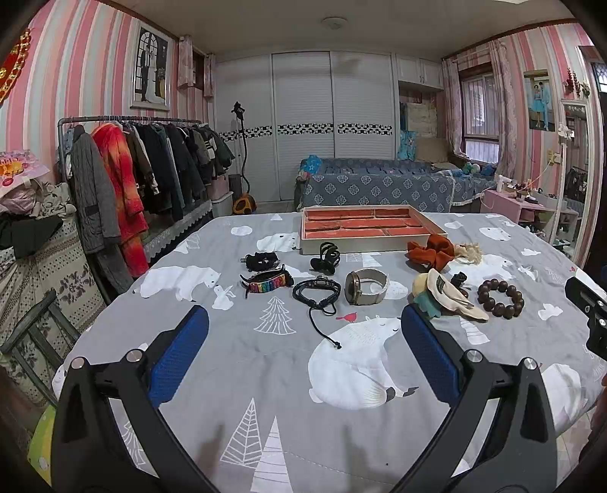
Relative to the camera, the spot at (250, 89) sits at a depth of 313cm.
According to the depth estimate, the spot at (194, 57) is 240cm from the camera.
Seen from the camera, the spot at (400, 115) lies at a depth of 330cm.
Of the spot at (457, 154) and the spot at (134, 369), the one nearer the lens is the spot at (134, 369).
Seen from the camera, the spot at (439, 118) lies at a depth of 320cm.
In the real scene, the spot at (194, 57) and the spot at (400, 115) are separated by 344cm, point to point.
